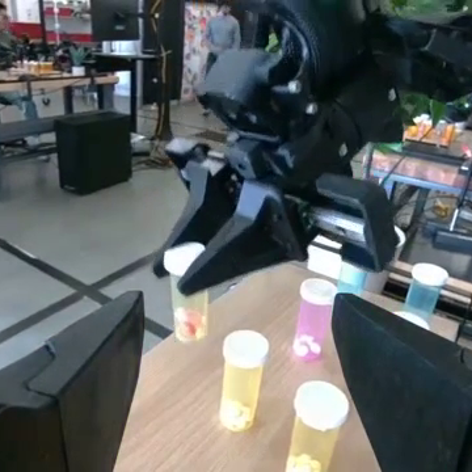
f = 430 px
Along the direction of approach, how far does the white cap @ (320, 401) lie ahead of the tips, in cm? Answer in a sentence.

The axial distance from the jaws to the white cap @ (320, 401) is 8.0 centimetres.

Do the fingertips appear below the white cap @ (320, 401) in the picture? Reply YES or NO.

NO.

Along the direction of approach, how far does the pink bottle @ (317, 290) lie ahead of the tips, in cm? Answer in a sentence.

The axial distance from the jaws to the pink bottle @ (317, 290) is 19.0 centimetres.

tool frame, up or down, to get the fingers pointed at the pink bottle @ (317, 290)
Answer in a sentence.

To aim directly at the pink bottle @ (317, 290), the end effector must shift, in its own frame, down.

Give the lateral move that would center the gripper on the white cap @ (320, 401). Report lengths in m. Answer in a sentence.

I need to move sideways to line up with the white cap @ (320, 401), and the move is 0.047 metres to the right.

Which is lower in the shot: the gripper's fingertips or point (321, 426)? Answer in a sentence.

Point (321, 426) is lower in the shot.

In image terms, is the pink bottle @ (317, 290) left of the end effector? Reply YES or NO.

NO

